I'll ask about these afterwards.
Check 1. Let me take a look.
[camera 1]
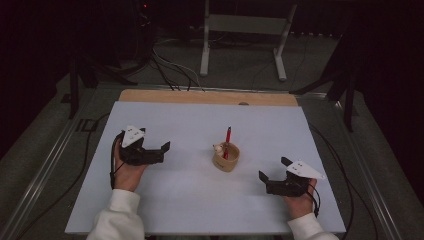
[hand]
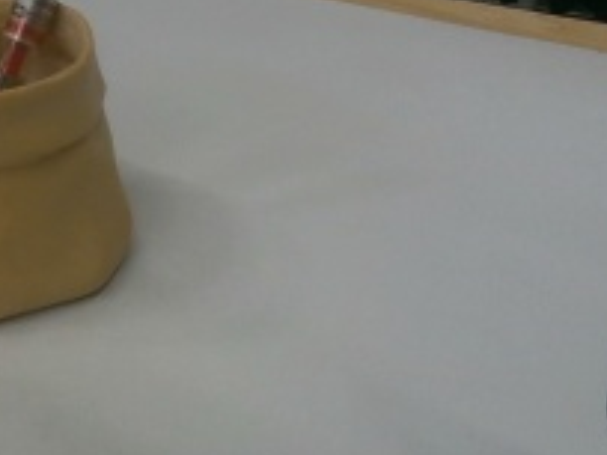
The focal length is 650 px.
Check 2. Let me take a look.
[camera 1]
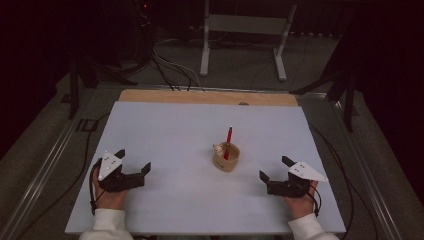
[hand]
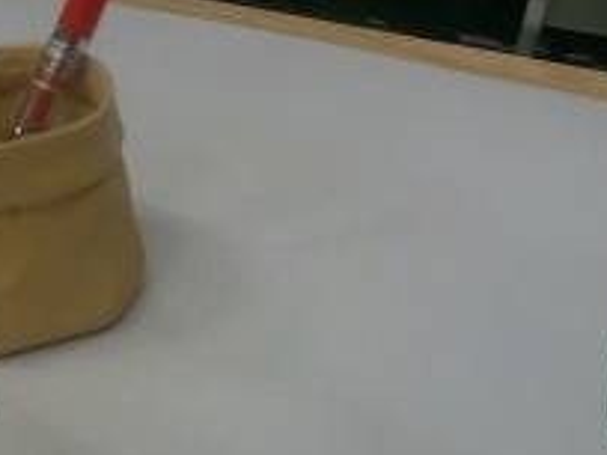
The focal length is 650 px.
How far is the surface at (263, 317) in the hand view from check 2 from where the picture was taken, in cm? 22.4
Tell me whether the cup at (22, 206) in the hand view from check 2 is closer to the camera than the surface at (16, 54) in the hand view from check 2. Yes
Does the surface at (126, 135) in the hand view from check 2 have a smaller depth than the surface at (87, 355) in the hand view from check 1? No
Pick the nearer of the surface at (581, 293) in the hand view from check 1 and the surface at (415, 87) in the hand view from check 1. surface at (581, 293) in the hand view from check 1
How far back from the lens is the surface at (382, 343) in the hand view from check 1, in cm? 19.8
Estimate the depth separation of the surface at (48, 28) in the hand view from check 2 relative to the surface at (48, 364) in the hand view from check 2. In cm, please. 25.1
